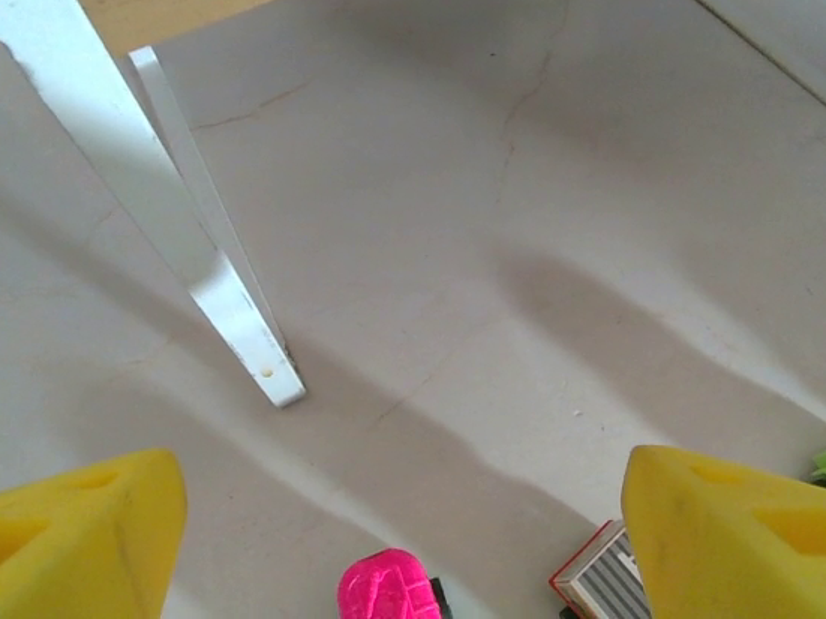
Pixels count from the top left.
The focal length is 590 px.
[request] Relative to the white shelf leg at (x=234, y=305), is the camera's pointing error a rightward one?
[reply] Yes.
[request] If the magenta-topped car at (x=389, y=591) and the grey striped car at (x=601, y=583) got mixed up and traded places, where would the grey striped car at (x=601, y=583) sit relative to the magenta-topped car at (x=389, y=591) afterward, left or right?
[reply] Left.
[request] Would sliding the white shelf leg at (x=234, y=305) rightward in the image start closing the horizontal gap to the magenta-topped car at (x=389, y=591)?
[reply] Yes.
